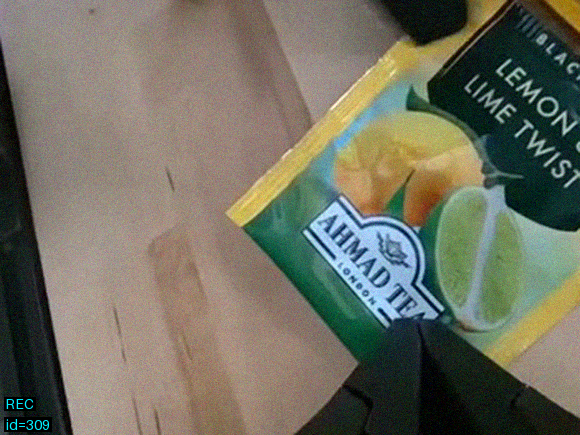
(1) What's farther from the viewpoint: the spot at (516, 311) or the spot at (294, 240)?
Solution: the spot at (294, 240)
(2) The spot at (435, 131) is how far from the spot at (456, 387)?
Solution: 61 mm
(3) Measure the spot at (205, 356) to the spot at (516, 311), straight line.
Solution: 75 mm
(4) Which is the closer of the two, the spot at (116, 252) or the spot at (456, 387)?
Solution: the spot at (456, 387)
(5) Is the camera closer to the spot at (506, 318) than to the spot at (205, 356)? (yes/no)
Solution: yes
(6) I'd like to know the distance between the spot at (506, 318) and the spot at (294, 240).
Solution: 49 mm
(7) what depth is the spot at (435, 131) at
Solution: 114 mm
